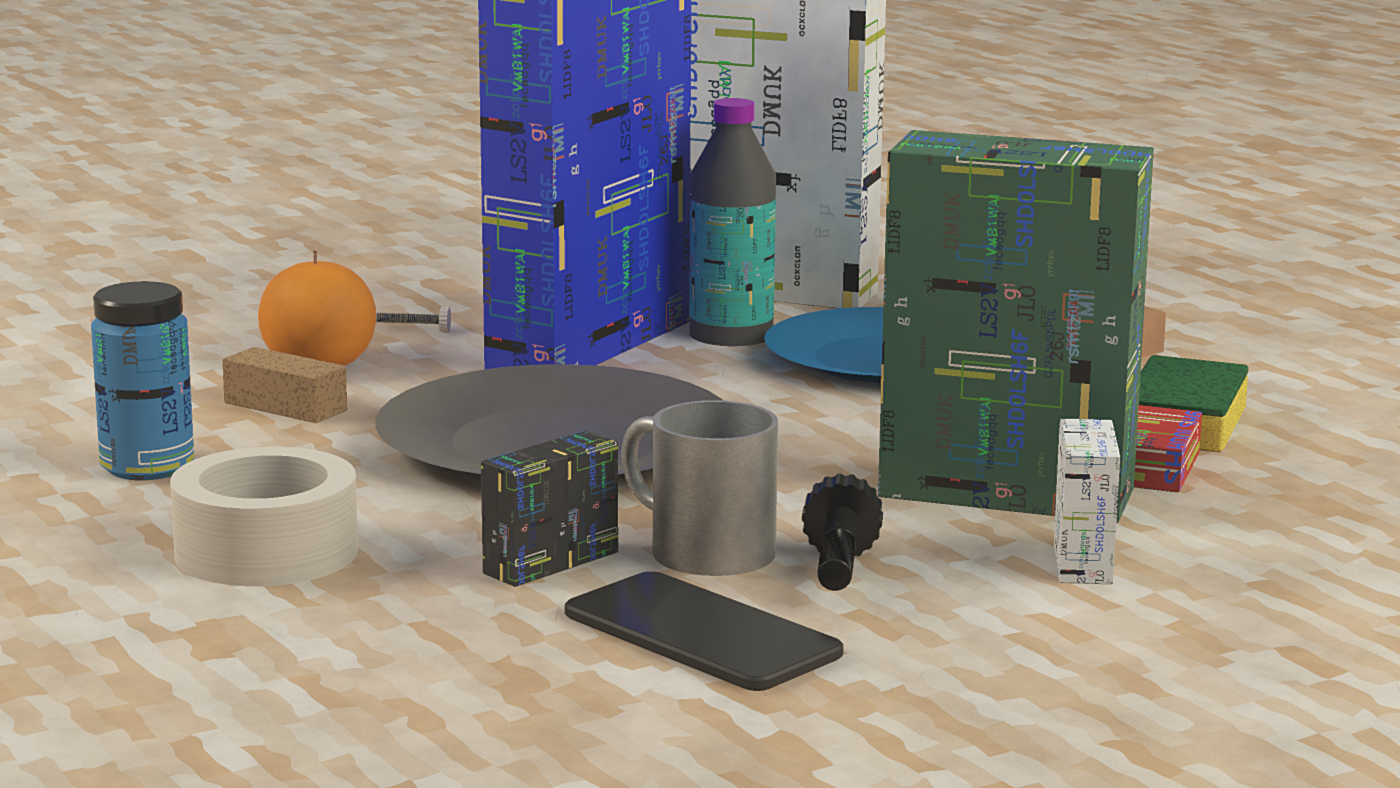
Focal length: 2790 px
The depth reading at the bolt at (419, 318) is 2.1 m.
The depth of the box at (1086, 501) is 1.6 m.
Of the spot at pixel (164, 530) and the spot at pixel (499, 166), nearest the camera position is the spot at pixel (164, 530).
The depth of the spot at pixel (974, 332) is 1.7 m.
